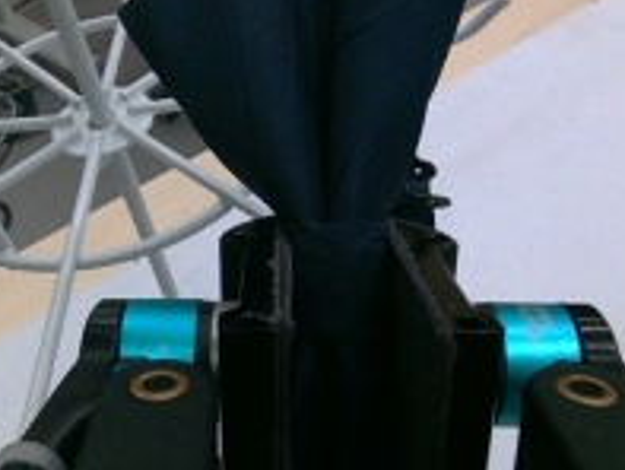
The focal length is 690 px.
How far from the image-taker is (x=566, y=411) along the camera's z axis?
70 millimetres

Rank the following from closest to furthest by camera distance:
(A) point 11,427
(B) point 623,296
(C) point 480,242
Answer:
(A) point 11,427 < (B) point 623,296 < (C) point 480,242

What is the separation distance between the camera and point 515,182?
1.420 feet

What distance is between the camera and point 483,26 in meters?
0.557

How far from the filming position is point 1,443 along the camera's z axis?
34.2 centimetres

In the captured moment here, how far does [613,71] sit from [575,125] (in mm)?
64

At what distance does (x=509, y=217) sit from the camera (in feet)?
1.364

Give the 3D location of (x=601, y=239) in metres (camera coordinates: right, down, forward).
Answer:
(0.162, 0.003, 0.400)

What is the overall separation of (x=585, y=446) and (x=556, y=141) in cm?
41.7

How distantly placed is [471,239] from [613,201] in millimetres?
89

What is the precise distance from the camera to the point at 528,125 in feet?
1.524

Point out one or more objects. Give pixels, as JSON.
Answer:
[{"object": "white wire rack", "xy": [99, 119]}, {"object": "bow tie", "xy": [309, 55]}]

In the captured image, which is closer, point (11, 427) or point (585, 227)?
point (11, 427)

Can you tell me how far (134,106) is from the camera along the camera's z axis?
0.597ft

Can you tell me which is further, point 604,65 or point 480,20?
point 480,20

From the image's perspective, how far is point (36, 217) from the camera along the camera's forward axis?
139.7 cm

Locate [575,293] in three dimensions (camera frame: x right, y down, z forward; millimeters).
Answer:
(141, 32, 378)

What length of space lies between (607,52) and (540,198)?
0.506ft
